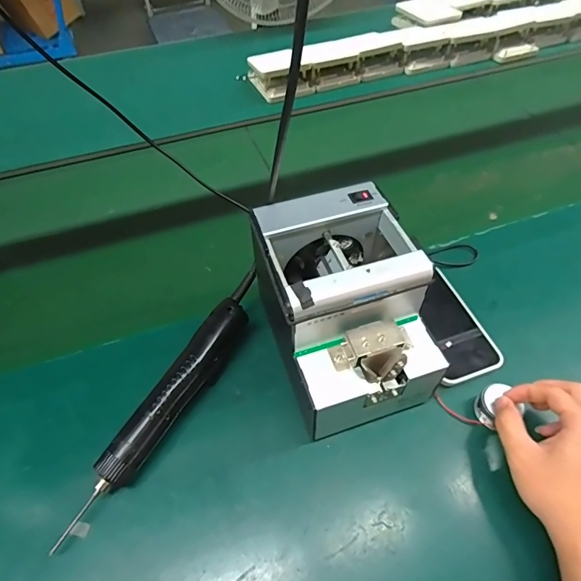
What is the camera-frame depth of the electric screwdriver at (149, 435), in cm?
39.0
